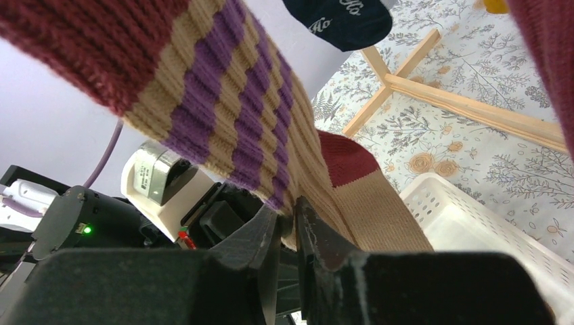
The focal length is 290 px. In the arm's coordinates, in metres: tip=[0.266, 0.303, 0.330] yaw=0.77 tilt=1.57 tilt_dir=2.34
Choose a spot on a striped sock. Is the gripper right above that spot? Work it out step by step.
Striped sock: at (176, 61)
Going straight down, the gripper lands at: (467, 316)
Offset right in the picture ≈ 0.036 m, ignoring height (the point only appears left of the landing spot because of the viewpoint)
Offset up in the picture ≈ -0.016 m, ignoring height (the point only appears above the landing spot because of the viewpoint)
Picture right, in the arm's axes = (cos(yaw), sin(yaw)) = (cos(0.77), sin(0.77)) = (0.718, 0.696)
Picture up, in the arm's axes = (-sin(yaw), cos(yaw)) = (-0.696, 0.718)
Move = offset right × picture right + offset up × picture up = 0.036 × (0.718, 0.696) + (-0.016) × (-0.696, 0.718) = (0.037, 0.014) m
Target = tip + move = (0.266, 0.303) + (0.037, 0.014) = (0.303, 0.317) m
Distance to move = √(0.037² + 0.014²) = 0.040 m
Lined up (within 0.02 m)? 0.040 ≥ 0.02, so no
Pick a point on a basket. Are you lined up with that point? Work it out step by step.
Basket: at (463, 227)
Going straight down, the gripper lands at: (467, 316)
Offset right in the picture ≈ 0.032 m
Offset up in the picture ≈ 0.102 m
Picture right, in the arm's axes = (cos(yaw), sin(yaw)) = (cos(0.77), sin(0.77)) = (0.718, 0.696)
Picture up, in the arm's axes = (-sin(yaw), cos(yaw)) = (-0.696, 0.718)
Move = offset right × picture right + offset up × picture up = 0.032 × (0.718, 0.696) + 0.102 × (-0.696, 0.718) = (-0.048, 0.096) m
Target = tip + move = (0.266, 0.303) + (-0.048, 0.096) = (0.218, 0.399) m
Distance to move = √((-0.048)² + 0.096²) = 0.107 m
Lined up (within 0.02 m)? 0.107 ≥ 0.02, so no
